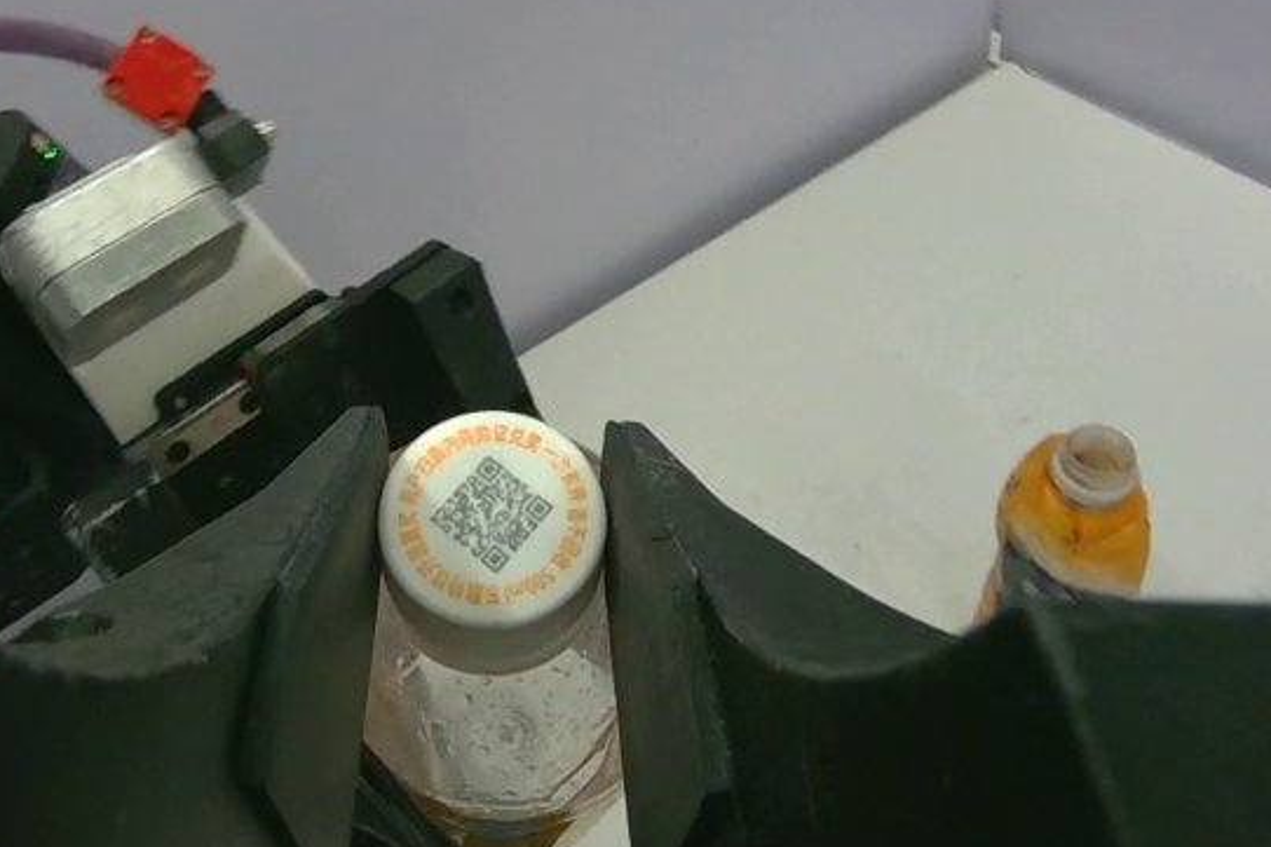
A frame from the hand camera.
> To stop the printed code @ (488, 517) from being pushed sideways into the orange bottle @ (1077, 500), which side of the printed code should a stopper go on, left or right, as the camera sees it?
right
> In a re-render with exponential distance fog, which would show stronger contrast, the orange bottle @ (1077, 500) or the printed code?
the printed code
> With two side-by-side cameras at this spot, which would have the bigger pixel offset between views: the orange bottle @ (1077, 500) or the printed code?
the printed code
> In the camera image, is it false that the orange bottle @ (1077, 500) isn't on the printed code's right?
yes
